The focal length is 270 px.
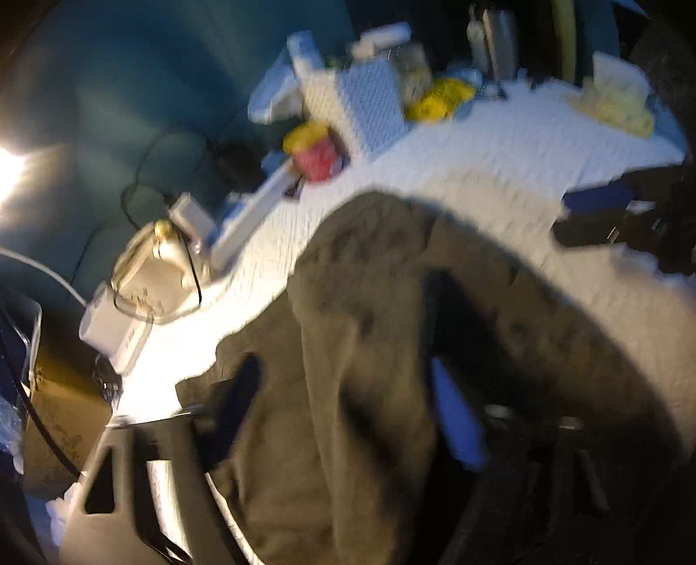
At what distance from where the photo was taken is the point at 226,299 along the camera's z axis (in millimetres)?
257

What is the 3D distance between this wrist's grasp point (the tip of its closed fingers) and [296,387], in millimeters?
64

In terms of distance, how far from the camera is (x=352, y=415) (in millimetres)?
109

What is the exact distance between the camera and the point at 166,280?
25.6 cm

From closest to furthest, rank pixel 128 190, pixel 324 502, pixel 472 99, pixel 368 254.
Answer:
pixel 324 502
pixel 368 254
pixel 128 190
pixel 472 99

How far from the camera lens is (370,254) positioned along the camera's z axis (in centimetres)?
19.1

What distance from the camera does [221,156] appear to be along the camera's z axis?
25.2 cm

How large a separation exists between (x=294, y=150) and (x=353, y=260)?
0.543 ft

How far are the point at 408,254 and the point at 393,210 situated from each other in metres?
0.044

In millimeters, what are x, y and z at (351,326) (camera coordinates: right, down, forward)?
(3, 20, 138)

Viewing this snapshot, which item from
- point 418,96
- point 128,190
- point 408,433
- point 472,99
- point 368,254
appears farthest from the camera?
point 472,99

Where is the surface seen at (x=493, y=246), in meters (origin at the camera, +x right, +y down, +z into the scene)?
(0.116, -0.032, 0.186)

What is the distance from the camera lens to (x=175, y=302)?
0.272 metres

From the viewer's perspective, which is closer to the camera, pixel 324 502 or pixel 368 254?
pixel 324 502

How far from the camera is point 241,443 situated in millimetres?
158

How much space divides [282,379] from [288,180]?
0.244 m

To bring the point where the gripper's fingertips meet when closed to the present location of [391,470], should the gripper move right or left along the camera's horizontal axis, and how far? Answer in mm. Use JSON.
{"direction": "right", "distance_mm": 19}

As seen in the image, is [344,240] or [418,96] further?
[418,96]

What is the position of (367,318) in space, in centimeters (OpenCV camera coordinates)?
(1.2, 1.6, 13.8)

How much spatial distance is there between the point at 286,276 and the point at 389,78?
0.259 metres

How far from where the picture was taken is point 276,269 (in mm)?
254

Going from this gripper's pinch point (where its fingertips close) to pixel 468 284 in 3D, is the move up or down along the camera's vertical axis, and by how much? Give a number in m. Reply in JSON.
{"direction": "up", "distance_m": 0.036}

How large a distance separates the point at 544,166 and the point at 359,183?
211 mm

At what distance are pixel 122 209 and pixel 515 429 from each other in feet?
1.326

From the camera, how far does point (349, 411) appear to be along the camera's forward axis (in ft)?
0.361

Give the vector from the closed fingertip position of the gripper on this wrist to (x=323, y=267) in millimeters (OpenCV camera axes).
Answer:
(-15, -48, 57)

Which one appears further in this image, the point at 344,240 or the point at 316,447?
the point at 344,240
